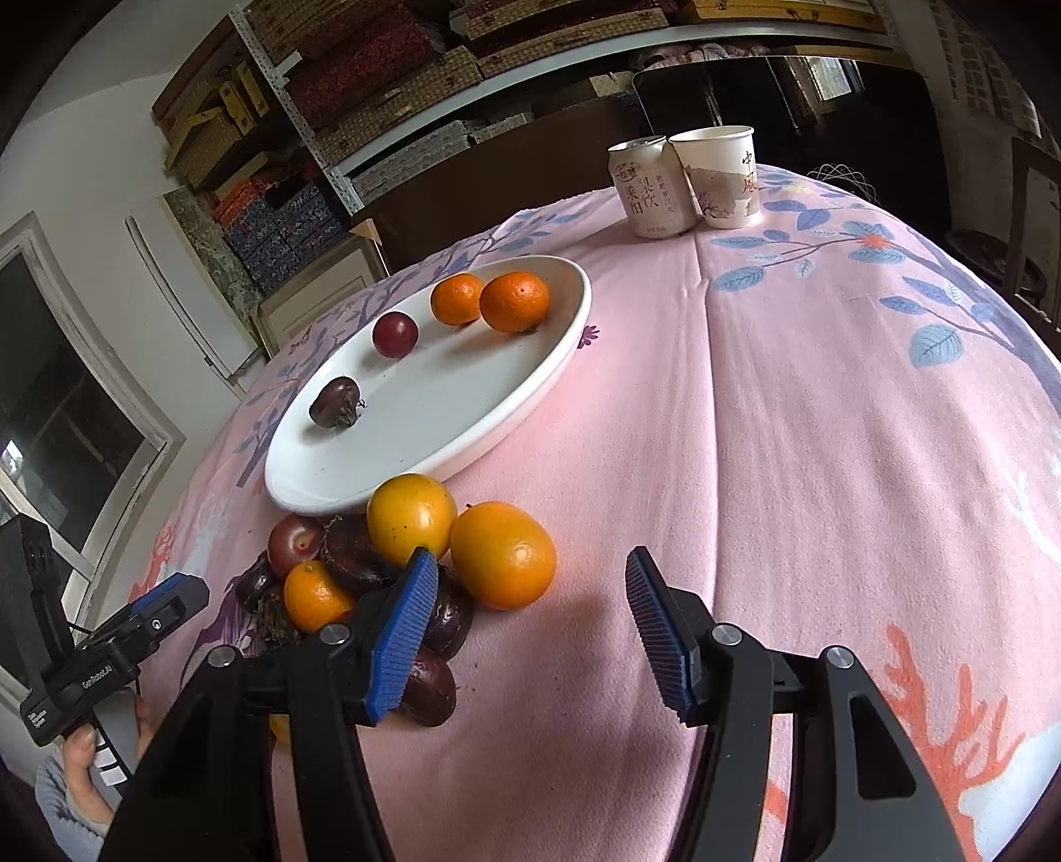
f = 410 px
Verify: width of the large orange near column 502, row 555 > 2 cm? Yes.
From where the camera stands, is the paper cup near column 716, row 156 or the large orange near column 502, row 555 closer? Should be the large orange.
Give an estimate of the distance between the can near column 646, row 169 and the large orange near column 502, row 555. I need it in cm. Around 31.5 cm, point to point.
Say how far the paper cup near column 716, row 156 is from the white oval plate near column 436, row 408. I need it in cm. My estimate is 28.2 cm.
